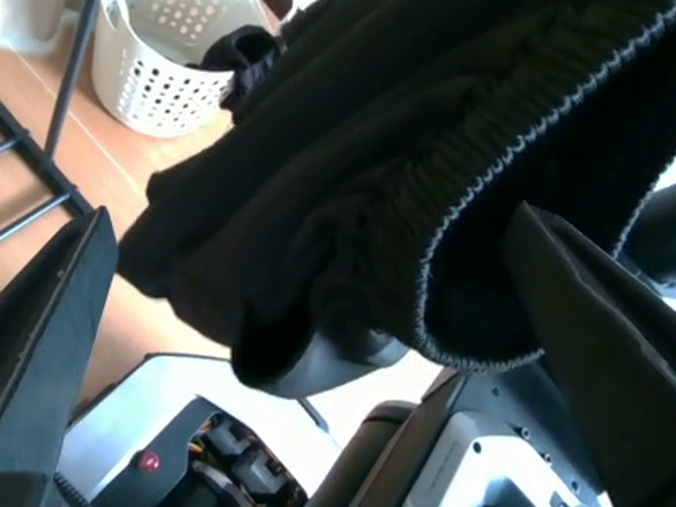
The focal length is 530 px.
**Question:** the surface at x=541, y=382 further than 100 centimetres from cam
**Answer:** No.

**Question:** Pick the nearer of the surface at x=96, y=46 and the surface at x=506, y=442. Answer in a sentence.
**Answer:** Looking at the surface at x=96, y=46 and the surface at x=506, y=442, what sits nearer the lens is the surface at x=506, y=442.

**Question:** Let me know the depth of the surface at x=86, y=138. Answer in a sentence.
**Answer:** The estimated depth of the surface at x=86, y=138 from the camera is 120.1 centimetres.

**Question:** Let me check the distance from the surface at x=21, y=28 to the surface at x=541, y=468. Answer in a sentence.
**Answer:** The surface at x=541, y=468 lies at a distance from the surface at x=21, y=28 of about 133.4 centimetres.

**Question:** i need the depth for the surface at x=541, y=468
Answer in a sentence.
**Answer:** Relative to the camera, the surface at x=541, y=468 sits at a depth of 39.4 centimetres.

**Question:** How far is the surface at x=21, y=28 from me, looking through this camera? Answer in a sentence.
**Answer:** Measured from the camera, the surface at x=21, y=28 is 113.9 centimetres away.

